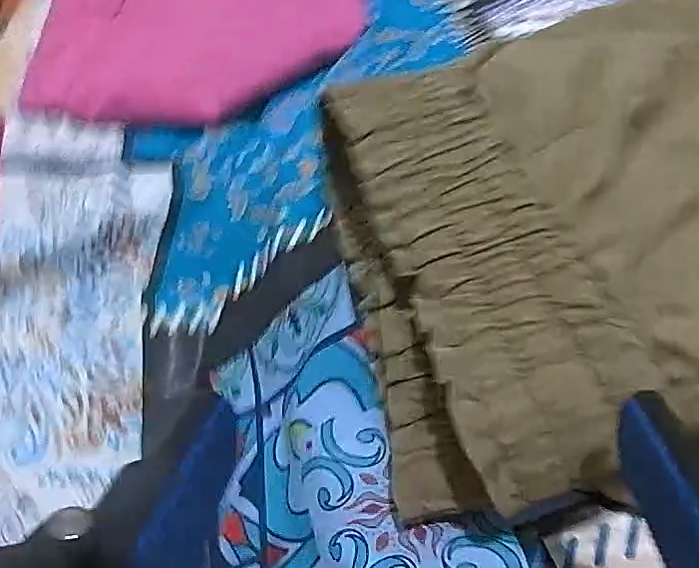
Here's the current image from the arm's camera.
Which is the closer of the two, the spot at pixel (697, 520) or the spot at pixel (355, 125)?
The spot at pixel (697, 520).
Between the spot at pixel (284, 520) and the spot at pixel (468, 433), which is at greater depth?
The spot at pixel (284, 520).
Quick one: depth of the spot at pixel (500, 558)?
0.160 metres.
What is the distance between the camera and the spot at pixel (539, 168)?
0.212 metres.
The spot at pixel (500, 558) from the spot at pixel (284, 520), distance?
0.082 metres.
